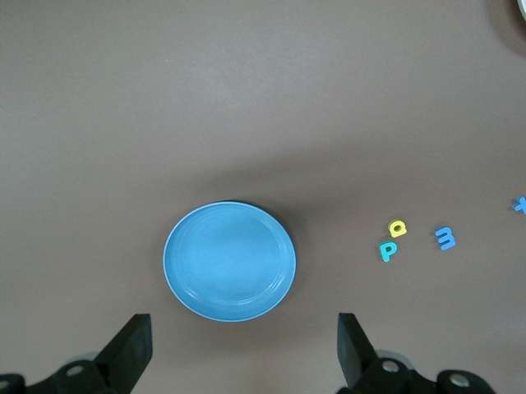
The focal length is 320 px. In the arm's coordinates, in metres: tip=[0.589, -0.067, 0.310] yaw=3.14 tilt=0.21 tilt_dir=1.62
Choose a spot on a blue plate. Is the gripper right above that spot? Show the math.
Blue plate: pixel (231, 256)
Going straight down, the gripper lands at: (255, 180)
Gap right in the picture ≈ -0.041 m
Gap up in the picture ≈ -0.118 m
Picture right, in the arm's axes = (cos(yaw), sin(yaw)) = (cos(3.14), sin(3.14)) = (-1.000, 0.002)
Picture up, in the arm's axes = (-sin(yaw), cos(yaw)) = (-0.002, -1.000)
Move = gap right × picture right + gap up × picture up = -0.041 × (-1.000, 0.002) + (-0.118) × (-0.002, -1.000) = (0.041, 0.118) m
Target = tip + move = (0.589, -0.067) + (0.041, 0.118) = (0.630, 0.051) m
Length of the move = √(0.041² + 0.118²) = 0.125 m
Lined up (within 0.02 m)? 0.125 ≥ 0.02, so no
